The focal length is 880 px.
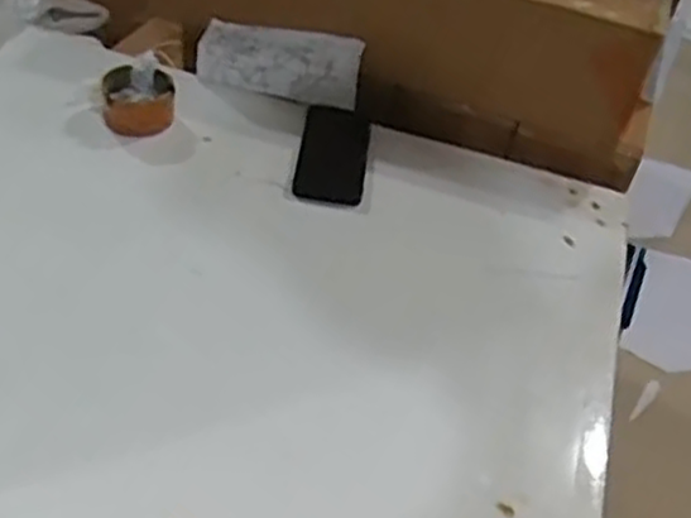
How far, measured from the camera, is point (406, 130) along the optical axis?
3.515 ft

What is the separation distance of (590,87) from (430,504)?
53.6cm

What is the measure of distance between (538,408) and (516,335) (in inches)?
3.23

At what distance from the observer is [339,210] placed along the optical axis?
0.928 m

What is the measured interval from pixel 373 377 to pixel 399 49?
17.54 inches

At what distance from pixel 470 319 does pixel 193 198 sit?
31.7 centimetres

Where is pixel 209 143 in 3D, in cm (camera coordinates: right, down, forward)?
(-15.7, -13.3, 100.3)

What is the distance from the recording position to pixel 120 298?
2.643 feet

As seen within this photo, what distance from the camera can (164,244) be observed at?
34.02 inches

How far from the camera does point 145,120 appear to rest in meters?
0.983

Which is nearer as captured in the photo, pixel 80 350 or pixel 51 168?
pixel 80 350

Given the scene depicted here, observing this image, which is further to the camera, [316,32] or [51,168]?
[316,32]

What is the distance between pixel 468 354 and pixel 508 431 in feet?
0.277

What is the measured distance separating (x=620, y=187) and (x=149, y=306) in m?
0.585

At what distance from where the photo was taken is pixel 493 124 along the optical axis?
3.448 feet

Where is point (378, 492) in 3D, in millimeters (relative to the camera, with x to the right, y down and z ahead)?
(26, 184, 691)

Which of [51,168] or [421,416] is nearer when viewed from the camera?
[421,416]

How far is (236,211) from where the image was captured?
0.930 metres

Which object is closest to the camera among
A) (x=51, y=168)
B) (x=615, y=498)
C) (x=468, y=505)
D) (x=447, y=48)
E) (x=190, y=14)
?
(x=468, y=505)

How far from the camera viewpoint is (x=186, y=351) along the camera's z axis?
0.766 meters

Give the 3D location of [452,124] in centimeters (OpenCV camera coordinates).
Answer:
(13.0, -16.2, 106.1)

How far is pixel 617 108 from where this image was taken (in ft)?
3.293

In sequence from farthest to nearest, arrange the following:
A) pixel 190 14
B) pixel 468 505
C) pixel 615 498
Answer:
1. pixel 615 498
2. pixel 190 14
3. pixel 468 505
